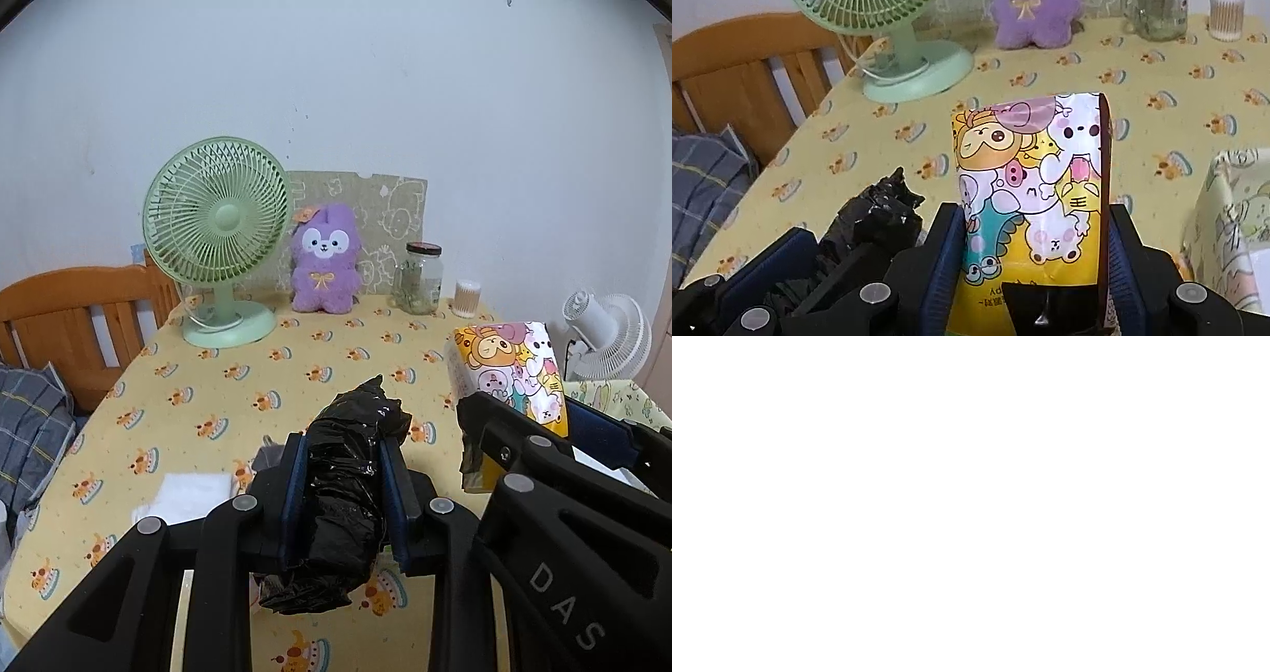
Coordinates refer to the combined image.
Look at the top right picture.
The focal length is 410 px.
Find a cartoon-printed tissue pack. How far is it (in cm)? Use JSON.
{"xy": [1032, 202], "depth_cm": 10.9}
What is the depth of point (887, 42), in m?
0.731
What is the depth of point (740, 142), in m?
0.861
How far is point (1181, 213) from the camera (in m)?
0.306
